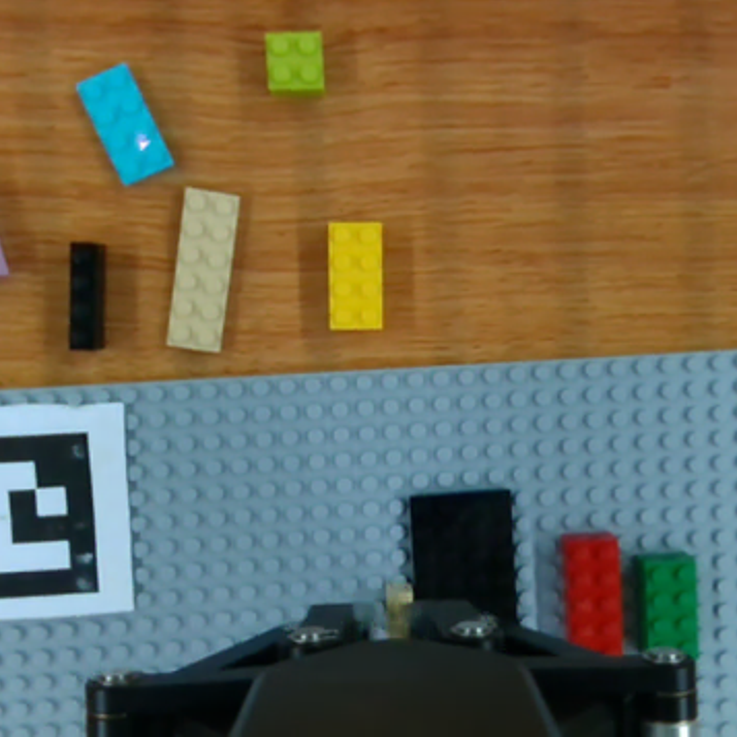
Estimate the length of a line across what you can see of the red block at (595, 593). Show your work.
Real span ≈ 1.8 cm
Edges: (563, 596), (623, 592)
Span in pixels = √((623 - 563)² + (596 - 592)²) = 60 px
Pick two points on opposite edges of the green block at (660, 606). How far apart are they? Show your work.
Real span ≈ 1.7 cm
Edges: (638, 607), (695, 605)
Span in pixels = √((695 - 638)² + (607 - 605)²) = 57 px
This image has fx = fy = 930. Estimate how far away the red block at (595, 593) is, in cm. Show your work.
Distance from the camera = focal length × real span / span in pixels = 930 × 1.8 / 60 = 27.9 cm
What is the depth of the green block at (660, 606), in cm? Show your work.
Distance from the camera = focal length × real span / span in pixels = 930 × 1.7 / 57 = 27.7 cm
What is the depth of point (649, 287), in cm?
29.2
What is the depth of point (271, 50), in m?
0.270
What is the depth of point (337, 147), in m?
0.284
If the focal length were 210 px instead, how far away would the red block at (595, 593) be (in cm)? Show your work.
Distance from the camera = focal length × real span / span in pixels = 210 × 1.8 / 60 = 6.3 cm
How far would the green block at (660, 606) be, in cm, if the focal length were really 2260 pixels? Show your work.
Distance from the camera = focal length × real span / span in pixels = 2260 × 1.7 / 57 = 67.4 cm
